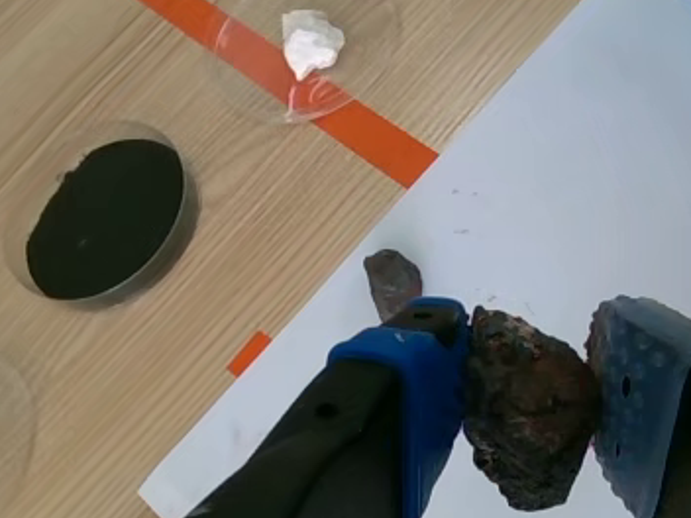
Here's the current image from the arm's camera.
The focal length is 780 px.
Question: how wide the brown-black mineral is?
Answer: 1.0 in.

Question: What is the longest dimension of the brown-black mineral?
Answer: 1.4 in.

Question: Tell me the distance from the viewpoint to the brown-black mineral.
Answer: 5.5 in.

